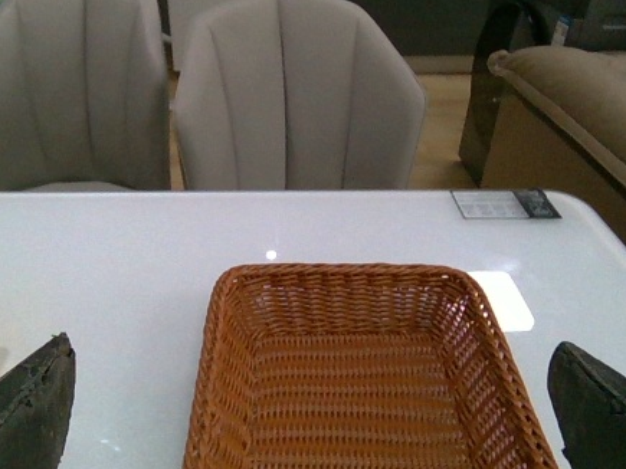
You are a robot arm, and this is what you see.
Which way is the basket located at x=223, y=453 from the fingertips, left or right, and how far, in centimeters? 3.9 centimeters to the left
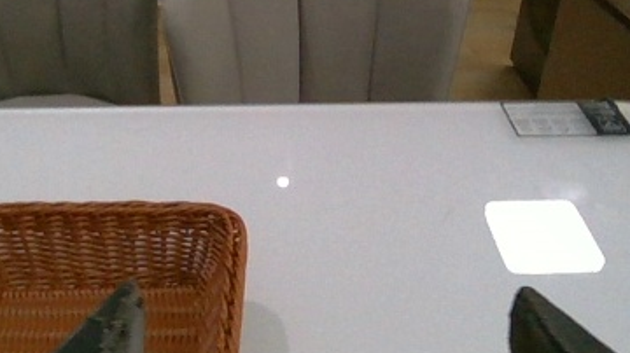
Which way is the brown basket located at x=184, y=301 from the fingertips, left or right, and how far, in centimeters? 7.2 centimeters to the left
